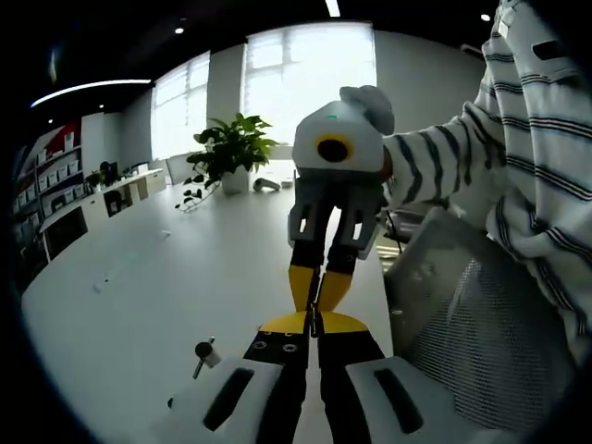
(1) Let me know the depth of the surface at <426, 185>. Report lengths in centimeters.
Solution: approx. 23.0 cm
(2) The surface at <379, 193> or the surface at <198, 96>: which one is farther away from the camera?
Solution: the surface at <198, 96>
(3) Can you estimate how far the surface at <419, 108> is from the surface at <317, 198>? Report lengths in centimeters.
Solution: approx. 245.6 cm
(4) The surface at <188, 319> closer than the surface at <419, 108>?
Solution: yes
